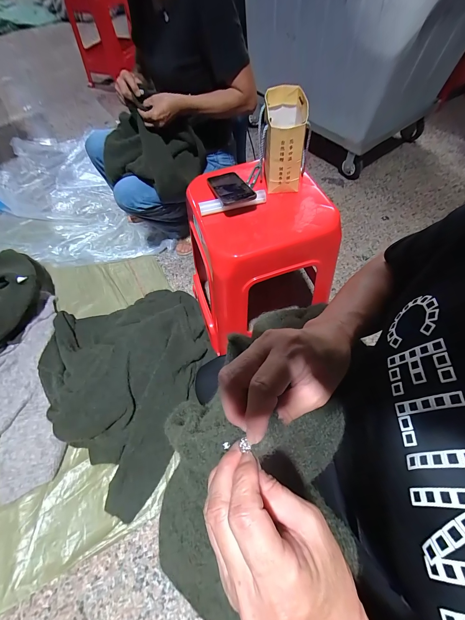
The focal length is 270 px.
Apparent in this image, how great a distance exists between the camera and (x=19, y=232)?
1.312 meters

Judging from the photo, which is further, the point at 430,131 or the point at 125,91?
the point at 430,131

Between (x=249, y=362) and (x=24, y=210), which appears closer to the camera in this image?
(x=249, y=362)

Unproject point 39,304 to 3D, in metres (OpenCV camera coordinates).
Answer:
(-0.770, -0.021, 1.079)

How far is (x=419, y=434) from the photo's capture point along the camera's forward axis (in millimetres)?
193

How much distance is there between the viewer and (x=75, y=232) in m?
1.311

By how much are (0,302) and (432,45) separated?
185.2cm

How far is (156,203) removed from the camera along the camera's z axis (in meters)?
0.932

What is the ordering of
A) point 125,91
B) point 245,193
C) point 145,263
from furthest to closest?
point 145,263 > point 125,91 > point 245,193

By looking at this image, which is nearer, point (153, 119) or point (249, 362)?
point (249, 362)

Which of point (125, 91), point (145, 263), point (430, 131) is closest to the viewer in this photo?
point (125, 91)

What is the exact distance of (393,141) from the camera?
157.2cm

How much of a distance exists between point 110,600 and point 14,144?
2.183 m

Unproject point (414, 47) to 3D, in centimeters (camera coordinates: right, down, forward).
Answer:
(65.2, -94.1, 97.1)

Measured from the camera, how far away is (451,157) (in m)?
1.446

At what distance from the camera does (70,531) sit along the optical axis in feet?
2.438

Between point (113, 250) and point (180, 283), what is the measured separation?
382 mm

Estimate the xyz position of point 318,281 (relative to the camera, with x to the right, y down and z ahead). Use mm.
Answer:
(224, -75, 709)

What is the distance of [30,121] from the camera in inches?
81.08

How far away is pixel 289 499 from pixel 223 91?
0.941m

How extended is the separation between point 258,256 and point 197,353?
16.98 inches

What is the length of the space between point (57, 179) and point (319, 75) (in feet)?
4.723

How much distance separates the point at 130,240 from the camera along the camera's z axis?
128.3 centimetres
